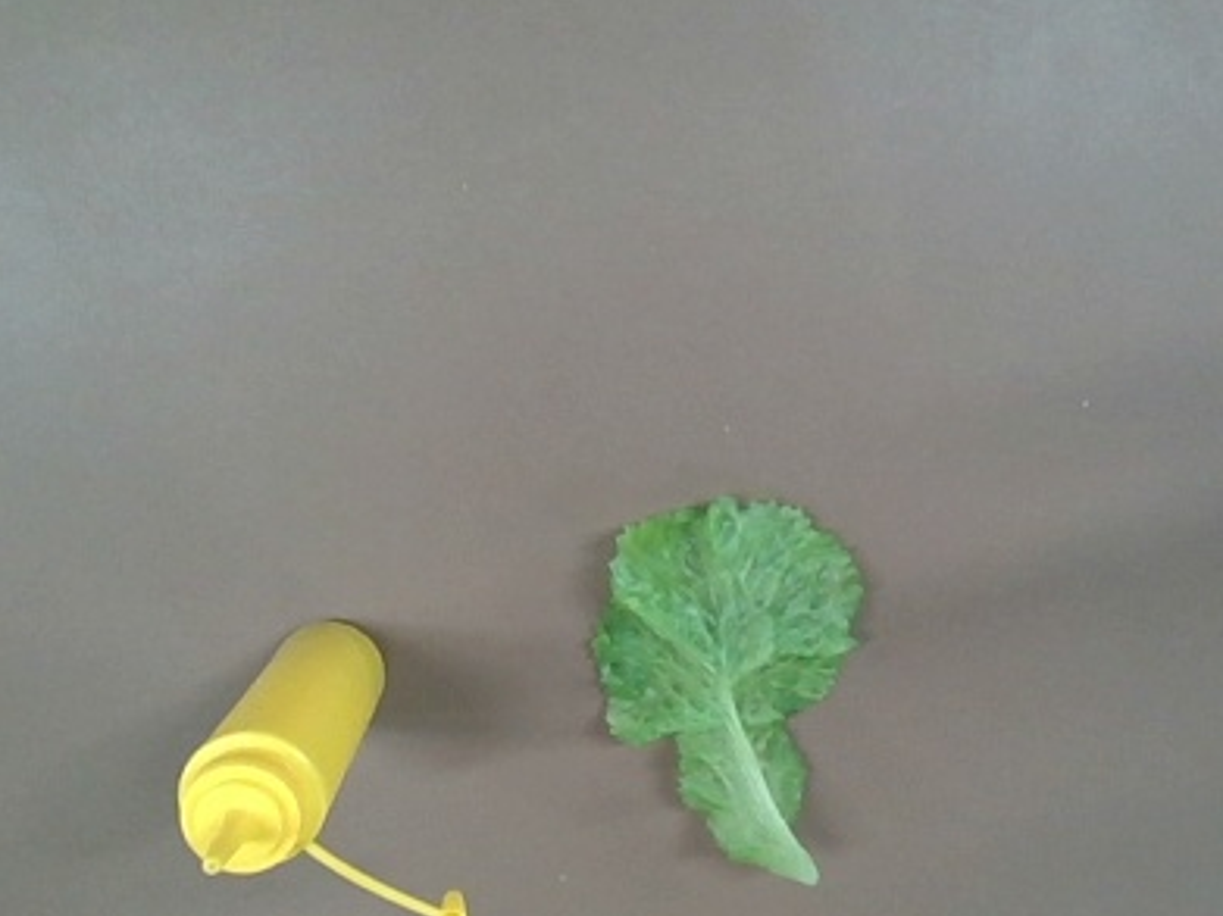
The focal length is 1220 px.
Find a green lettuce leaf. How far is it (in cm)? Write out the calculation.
Position in the image: (727, 623)
Edges: (697, 808), (745, 506)
Span in the image = √((745 - 697)² + (808 - 506)²) = 306 px
Real span ≈ 13.6 cm
Depth = focal length × real span / span in the image = 1220 × 13.6 / 306 = 54.2 cm
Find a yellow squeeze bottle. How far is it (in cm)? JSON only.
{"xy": [261, 786], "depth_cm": 38.0}
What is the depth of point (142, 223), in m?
0.479
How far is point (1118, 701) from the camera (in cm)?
55.6
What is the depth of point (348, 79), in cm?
47.2
